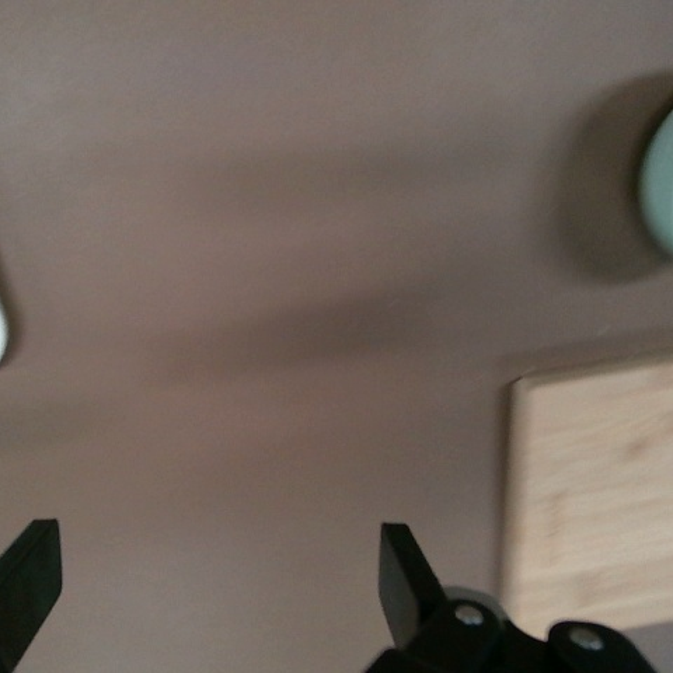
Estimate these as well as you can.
<question>To get my fingers lined up with the wooden board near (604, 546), which way and how far do I move sideways, in cm?</question>
<answer>Right 26.9cm.</answer>
<question>Tell me the up/down offset of the wooden board relative to the end effector's line of sight in the wrist image. Give it in cm.</question>
<answer>Down 12.2cm.</answer>
<question>What distance along the pointing axis separates the jaws from the wooden board, in cm?</question>
<answer>22.2cm.</answer>
